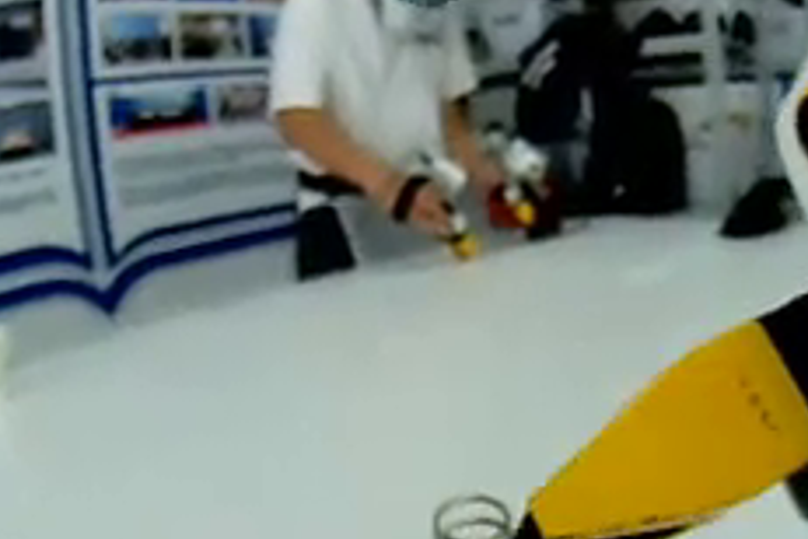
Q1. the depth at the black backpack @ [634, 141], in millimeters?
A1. 2399 millimeters

